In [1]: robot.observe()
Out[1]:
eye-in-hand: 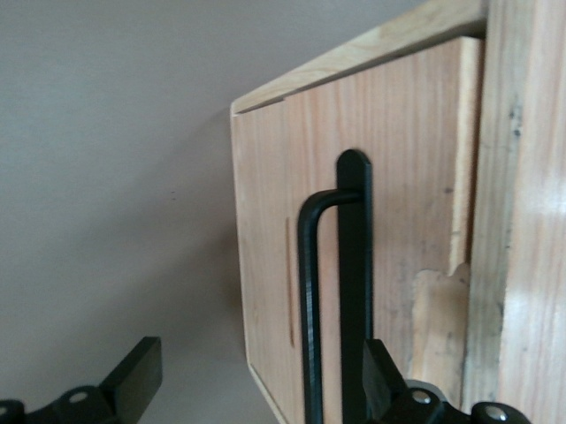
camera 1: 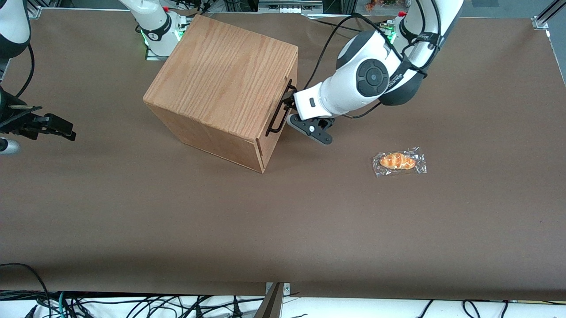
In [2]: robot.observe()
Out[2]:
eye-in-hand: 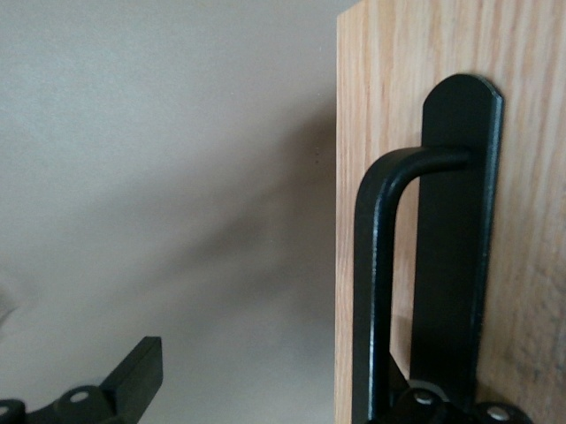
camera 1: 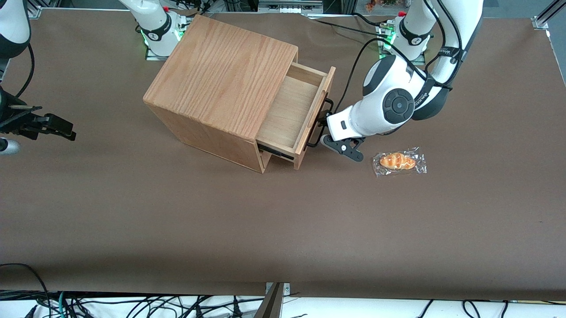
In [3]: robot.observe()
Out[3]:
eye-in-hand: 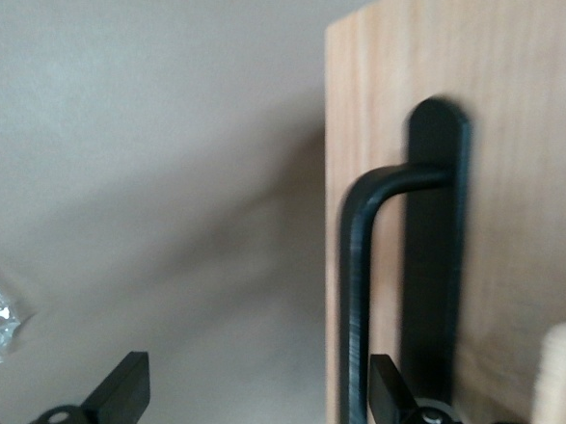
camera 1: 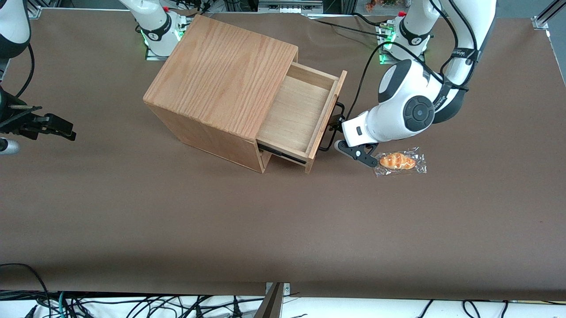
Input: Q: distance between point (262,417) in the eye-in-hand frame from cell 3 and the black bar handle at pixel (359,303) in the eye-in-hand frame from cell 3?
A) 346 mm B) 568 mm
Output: A
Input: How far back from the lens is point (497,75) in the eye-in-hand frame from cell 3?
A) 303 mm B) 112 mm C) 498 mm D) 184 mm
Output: B
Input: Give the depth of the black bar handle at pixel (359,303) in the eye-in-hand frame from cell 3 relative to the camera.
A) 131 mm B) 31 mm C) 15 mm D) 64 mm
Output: A
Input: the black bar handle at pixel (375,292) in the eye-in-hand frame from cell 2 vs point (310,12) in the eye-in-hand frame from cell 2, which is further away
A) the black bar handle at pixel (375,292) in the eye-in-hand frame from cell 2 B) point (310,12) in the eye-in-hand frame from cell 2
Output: B
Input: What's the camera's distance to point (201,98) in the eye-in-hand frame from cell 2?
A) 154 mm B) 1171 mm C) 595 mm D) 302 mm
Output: D
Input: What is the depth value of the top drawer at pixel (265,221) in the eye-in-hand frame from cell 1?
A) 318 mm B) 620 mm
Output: A
